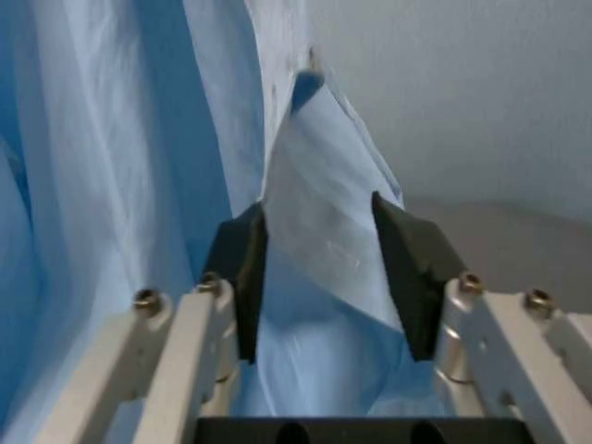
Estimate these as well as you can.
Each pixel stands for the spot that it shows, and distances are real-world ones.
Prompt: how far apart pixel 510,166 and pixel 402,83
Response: 201 mm

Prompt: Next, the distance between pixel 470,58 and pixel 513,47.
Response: 55 mm

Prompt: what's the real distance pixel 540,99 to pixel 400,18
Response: 224 mm

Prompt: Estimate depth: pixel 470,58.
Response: 457 mm

